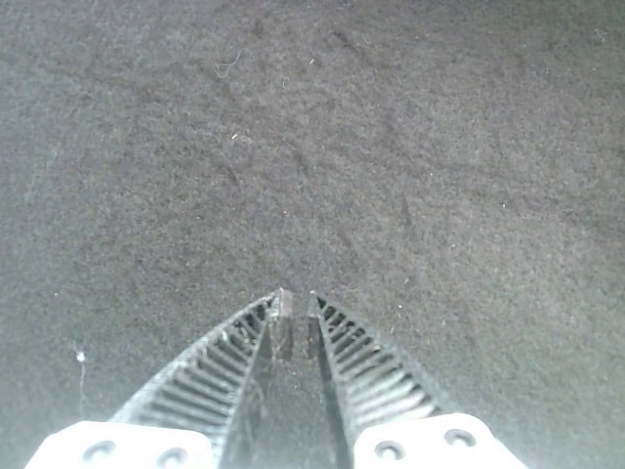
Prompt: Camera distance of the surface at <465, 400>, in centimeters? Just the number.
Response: 14.7

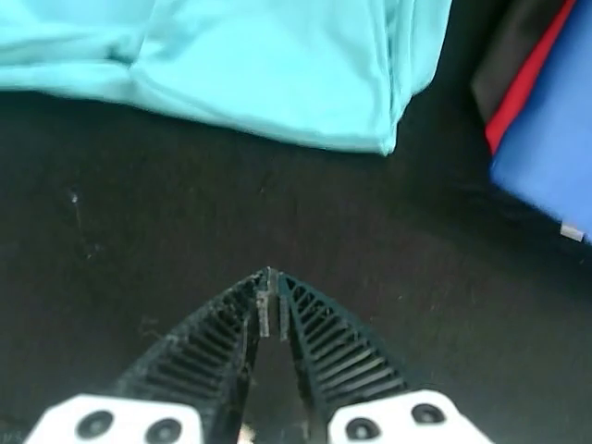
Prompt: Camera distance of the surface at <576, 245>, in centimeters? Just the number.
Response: 27.7

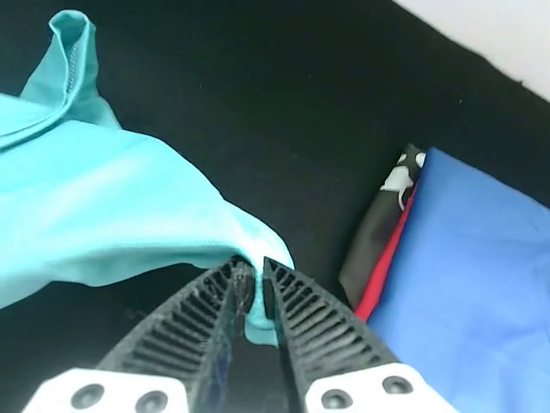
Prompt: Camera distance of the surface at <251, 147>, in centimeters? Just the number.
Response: 29.9

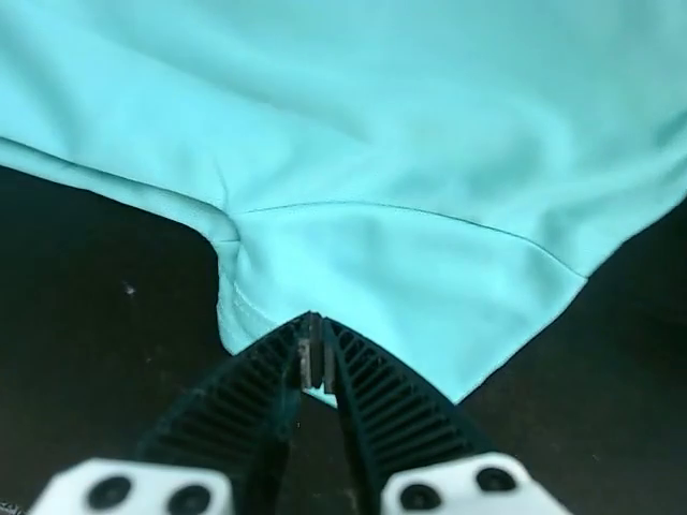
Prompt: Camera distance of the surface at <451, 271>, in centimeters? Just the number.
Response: 20.2

